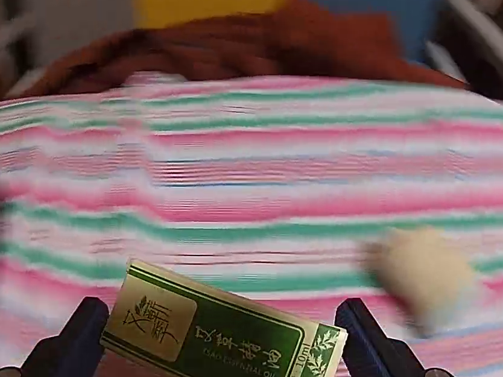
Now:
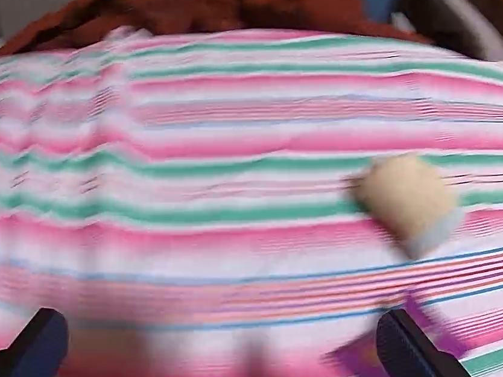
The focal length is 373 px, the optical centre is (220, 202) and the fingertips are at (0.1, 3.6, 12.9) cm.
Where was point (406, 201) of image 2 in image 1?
[423, 273]
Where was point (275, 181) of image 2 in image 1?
[291, 249]
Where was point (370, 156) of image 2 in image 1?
[391, 221]
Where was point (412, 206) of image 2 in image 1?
[428, 279]
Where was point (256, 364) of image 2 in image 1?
out of view
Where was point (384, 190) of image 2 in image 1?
[401, 261]
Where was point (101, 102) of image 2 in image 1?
[122, 155]
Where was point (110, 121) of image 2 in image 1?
[130, 177]
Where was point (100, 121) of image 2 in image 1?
[120, 176]
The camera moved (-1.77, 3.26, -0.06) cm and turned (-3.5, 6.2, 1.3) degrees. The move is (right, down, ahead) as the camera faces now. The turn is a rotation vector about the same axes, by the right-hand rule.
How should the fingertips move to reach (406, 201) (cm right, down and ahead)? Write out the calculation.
Match in image 1: (423, 273)
Lens distortion: too large to triangulate
Depth by eye ≈ 22.6 cm
Right of the camera ≈ 12.4 cm
Down from the camera ≈ -0.1 cm
From the fingertips = (right, down, depth) − fingertips = (12.4, -0.1, 22.6) − (0.1, 3.6, 12.9) = (12.3, -3.7, 9.7) cm
Would closing now pinch that exact spot? no
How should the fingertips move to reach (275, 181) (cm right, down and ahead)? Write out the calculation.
Match in image 1: (291, 249)
Lens distortion: small
Without the rotation = (291, 249) rotated by (3.5, -6.2, -1.3) degrees = (250, 224)
Shift in y = 224 − 181 = 43 px
Pixels from centre = 224 − 202 = 22 px
Depth = (focal length × move down − pixels from centre × move ahead) ÷ shift = (373 × 3.26 − 22 × (-0.06)) ÷ 43 = (1215.98 − (-1.32)) ÷ 43 = 1217.3 ÷ 43 = 28.3 cm
Right of the camera = (x − centre x) × depth ÷ focal length = (275 − 220) × 28.3 ÷ 373 = 4.2 cm
Down from the camera = (y − centre y) × depth ÷ focal length = (181 − 202) × 28.3 ÷ 373 = -1.6 cm
From the fingertips = (right, down, depth) − fingertips = (4.2, -1.6, 28.3) − (0.1, 3.6, 12.9) = (4.1, -5.2, 15.4) cm
Would closing now pinch that exact spot? no
